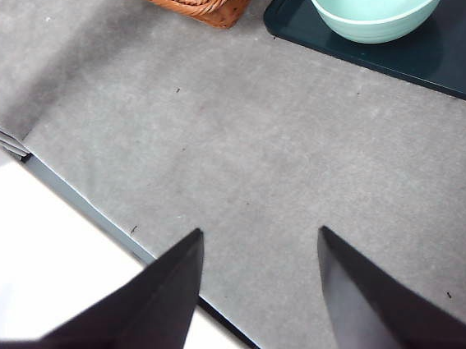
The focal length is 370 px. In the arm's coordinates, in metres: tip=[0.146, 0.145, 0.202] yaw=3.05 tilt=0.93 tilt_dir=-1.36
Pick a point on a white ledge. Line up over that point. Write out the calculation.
White ledge: pixel (56, 267)
Going straight down, the gripper lands at: (349, 303)
Gap right in the image ≈ -0.286 m
Gap up in the image ≈ 0.041 m
Image right, in the arm's axes = (cos(yaw), sin(yaw)) = (cos(3.05), sin(3.05)) = (-0.996, 0.091)
Image up, in the arm's axes = (-sin(yaw), cos(yaw)) = (-0.091, -0.996)
Move = gap right · image right + gap up · image up = -0.286 · (-0.996, 0.091) + 0.041 · (-0.091, -0.996) = (0.281, -0.067) m
Target = tip + move = (0.146, 0.145) + (0.281, -0.067) = (0.427, 0.078) m
Length of the move = √(0.281² + (-0.067)²) = 0.289 m
Lined up already (within 0.02 m)? 0.289 ≥ 0.02, so no
